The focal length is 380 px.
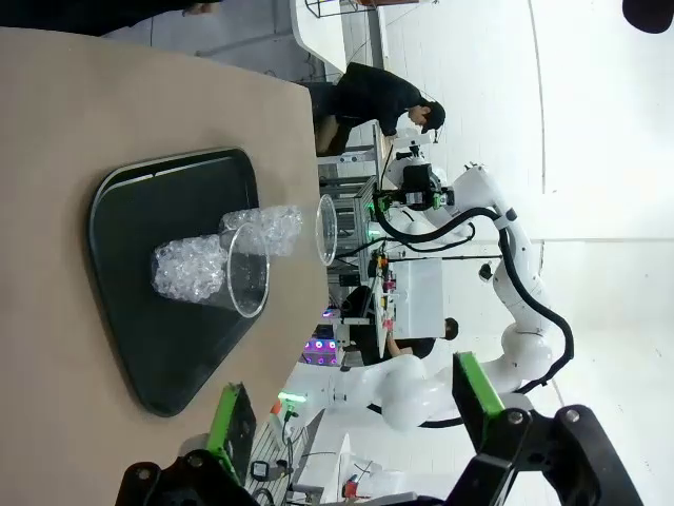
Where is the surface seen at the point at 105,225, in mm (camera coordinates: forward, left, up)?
(297, 219, 45)

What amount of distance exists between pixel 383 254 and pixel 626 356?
9.726 feet

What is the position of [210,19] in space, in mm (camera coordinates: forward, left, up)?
(1729, 776, 1448)

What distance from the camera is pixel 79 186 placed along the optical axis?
0.866 feet

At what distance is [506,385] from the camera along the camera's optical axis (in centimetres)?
80.2

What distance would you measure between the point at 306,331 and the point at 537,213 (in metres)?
3.558

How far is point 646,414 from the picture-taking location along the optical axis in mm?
2542

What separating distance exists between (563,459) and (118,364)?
36.5 centimetres

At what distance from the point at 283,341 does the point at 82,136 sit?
560 millimetres

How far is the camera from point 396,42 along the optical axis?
345.3 centimetres

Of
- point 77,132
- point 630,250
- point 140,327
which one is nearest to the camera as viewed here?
point 77,132

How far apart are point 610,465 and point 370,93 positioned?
7.222ft

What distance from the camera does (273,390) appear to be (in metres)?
0.691

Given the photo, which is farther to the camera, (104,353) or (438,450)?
(438,450)

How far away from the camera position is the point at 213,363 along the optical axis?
47.5cm

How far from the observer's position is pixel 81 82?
0.798 ft

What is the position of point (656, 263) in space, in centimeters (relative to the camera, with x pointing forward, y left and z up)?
(336.2, -359.2, 12.7)

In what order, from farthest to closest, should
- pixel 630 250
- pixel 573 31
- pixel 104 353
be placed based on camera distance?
1. pixel 630 250
2. pixel 573 31
3. pixel 104 353

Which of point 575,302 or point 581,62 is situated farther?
point 575,302

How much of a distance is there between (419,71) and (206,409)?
391.5 centimetres

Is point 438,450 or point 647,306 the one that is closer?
point 438,450

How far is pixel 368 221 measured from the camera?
8.446ft

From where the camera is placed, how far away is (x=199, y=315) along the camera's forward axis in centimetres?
45.8
